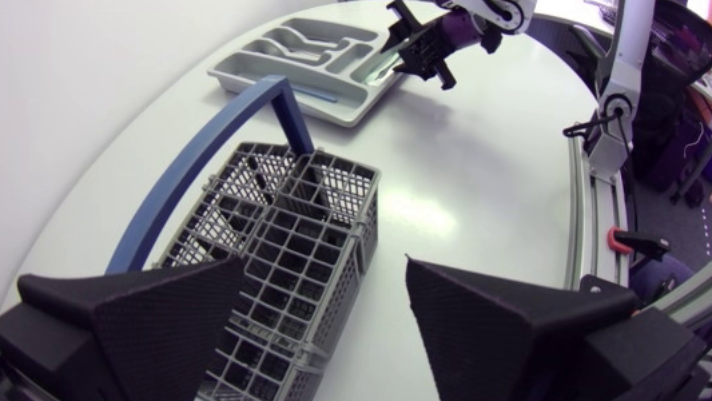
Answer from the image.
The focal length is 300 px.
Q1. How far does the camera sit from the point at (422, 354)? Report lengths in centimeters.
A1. about 27 centimeters

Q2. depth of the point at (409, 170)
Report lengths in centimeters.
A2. about 40 centimeters

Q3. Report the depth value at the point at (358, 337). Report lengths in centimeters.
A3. about 29 centimeters

